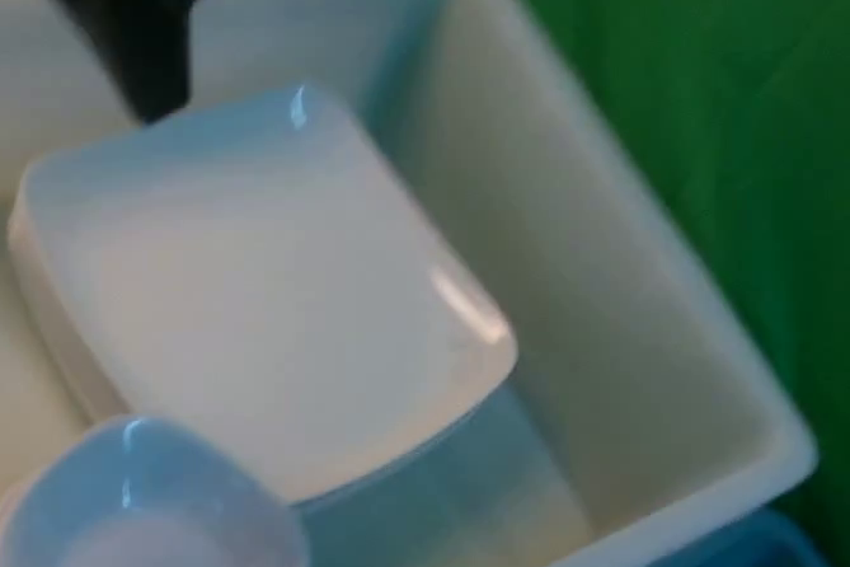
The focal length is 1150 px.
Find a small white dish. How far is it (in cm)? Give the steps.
Location: (263, 308)
Endpoints: (124, 136), (376, 471)
Apparent size = sqrt((376 - 124)**2 + (471 - 136)**2) = 419 px
Actual size ~ 24.8 cm
Depth = focal length * actual size / apparent size = 1150 * 24.8 / 419 = 68.1 cm
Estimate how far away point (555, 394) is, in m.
0.731
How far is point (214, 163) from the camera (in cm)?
71.8
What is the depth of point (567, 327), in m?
0.714
